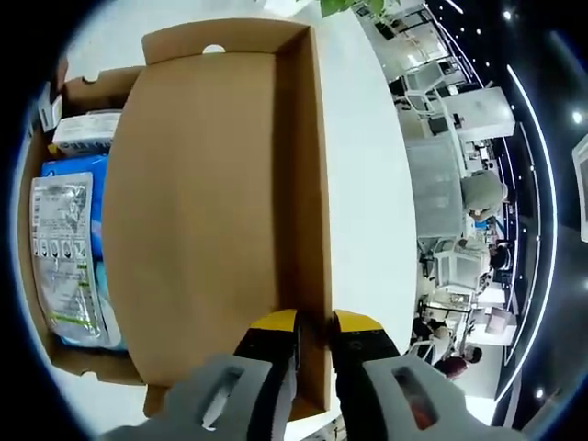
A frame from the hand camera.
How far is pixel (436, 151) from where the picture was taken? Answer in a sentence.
Measured from the camera, pixel (436, 151) is 70.1cm away.
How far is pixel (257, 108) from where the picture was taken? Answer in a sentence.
Measured from the camera, pixel (257, 108) is 13.8cm away.
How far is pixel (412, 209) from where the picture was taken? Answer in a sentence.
Measured from the camera, pixel (412, 209) is 57.5cm away.
